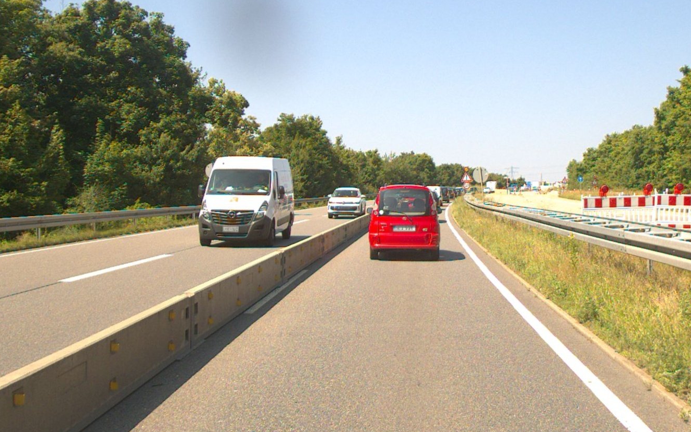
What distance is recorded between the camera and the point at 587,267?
12.7m

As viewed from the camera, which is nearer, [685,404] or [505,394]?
[685,404]

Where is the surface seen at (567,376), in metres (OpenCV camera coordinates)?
(1.87, 1.29, 7.02)

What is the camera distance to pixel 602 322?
350 inches

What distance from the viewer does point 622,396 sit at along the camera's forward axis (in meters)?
6.47

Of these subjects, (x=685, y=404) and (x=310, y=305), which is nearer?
(x=685, y=404)

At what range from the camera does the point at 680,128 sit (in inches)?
2478

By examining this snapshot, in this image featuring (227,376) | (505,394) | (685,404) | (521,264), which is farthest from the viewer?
(521,264)

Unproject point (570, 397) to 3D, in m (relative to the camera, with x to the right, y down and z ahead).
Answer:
(1.70, 1.31, 6.30)

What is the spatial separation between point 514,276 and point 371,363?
8.26 metres

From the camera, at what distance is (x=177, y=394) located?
655 cm

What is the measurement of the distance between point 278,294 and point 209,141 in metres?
44.0

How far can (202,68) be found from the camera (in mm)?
62085

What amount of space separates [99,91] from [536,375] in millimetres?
44111

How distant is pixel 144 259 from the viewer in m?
18.8

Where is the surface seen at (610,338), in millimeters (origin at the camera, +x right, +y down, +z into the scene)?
(2666, 1181, 8350)

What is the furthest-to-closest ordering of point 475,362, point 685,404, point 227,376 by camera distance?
1. point 475,362
2. point 227,376
3. point 685,404

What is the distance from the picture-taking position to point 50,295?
12.6 meters

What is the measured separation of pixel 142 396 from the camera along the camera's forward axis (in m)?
6.45

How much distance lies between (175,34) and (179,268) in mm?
37696

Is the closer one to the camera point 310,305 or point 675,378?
point 675,378

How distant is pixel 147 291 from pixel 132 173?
1323 inches

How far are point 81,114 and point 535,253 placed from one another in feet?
117
